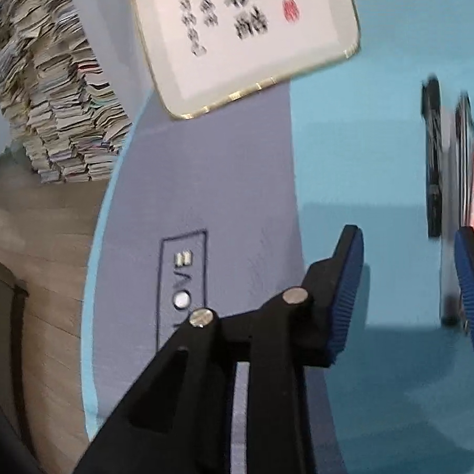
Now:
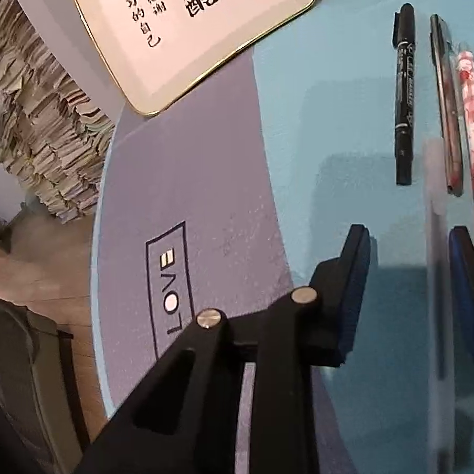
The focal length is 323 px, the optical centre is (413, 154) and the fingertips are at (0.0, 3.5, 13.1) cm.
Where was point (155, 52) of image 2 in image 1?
[197, 61]
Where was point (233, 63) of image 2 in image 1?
[269, 91]
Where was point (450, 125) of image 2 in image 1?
[463, 196]
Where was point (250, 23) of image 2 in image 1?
[292, 59]
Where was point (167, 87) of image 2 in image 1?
[202, 97]
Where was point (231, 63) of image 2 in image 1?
[267, 91]
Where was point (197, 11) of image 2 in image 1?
[245, 34]
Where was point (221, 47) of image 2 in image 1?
[261, 74]
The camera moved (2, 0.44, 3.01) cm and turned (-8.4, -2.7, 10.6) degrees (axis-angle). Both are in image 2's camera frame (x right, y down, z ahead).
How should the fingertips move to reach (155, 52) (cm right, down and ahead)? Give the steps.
In image 1: (197, 61)
Lens distortion: too large to triangulate
Estimated depth ≈ 18.4 cm
Right of the camera ≈ -20.3 cm
Down from the camera ≈ -8.0 cm
From the fingertips = (right, down, depth) − fingertips = (-20.3, -8.0, 18.4) − (0.0, 3.5, 13.1) = (-20.3, -11.5, 5.3) cm
Is that point where the fingertips would close? no
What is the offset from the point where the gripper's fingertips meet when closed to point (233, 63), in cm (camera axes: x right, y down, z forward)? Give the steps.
In image 1: (269, 91)
Lens distortion: too large to triangulate
Estimated depth ≈ 21.8 cm
Right of the camera ≈ -14.1 cm
Down from the camera ≈ -7.2 cm
From the fingertips = (right, down, depth) − fingertips = (-14.1, -7.2, 21.8) − (0.0, 3.5, 13.1) = (-14.1, -10.7, 8.7) cm
Is that point where the fingertips would close? no
